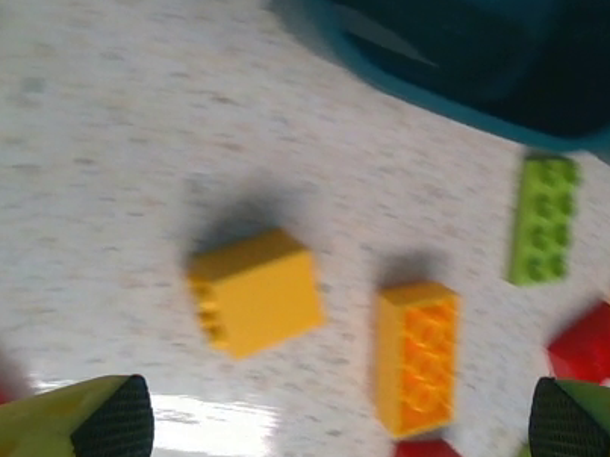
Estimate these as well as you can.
Q1. Once the picture is rotated 180 degrees, which would have the larger top-origin y pixel value, the orange lego at [417, 354] or the green lego at [542, 218]?
A) the orange lego
B) the green lego
A1. B)

Q2. Is the pixel column number of the green lego at [542, 218] lower than that of the image's centre column?
A) yes
B) no
A2. B)

Q3. From the camera, which is not to the right of the other, the yellow lego at [255, 291] or the orange lego at [417, 354]?
A) the yellow lego
B) the orange lego
A3. A)

Q4. Swiping on a touchscreen showing this image from the orange lego at [417, 354] straight over to the yellow lego at [255, 291], would the swipe go right or left?
A) left
B) right
A4. A)

